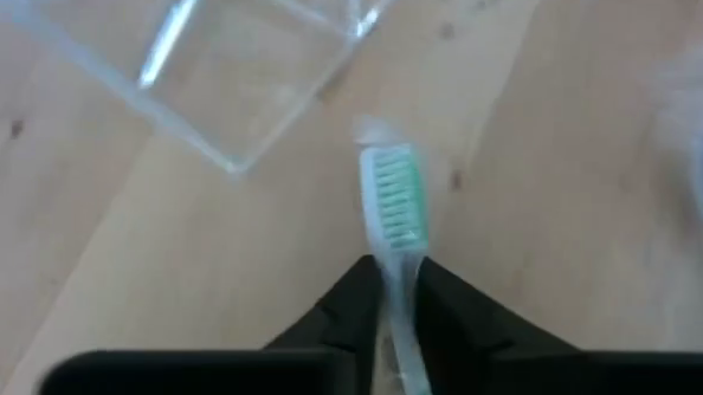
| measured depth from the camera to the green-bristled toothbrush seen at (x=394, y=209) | 101 millimetres |
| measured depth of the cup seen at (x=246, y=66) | 122 millimetres |
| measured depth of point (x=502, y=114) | 119 millimetres |
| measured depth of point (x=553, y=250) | 111 millimetres |
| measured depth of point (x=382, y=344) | 99 millimetres |
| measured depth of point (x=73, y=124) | 120 millimetres |
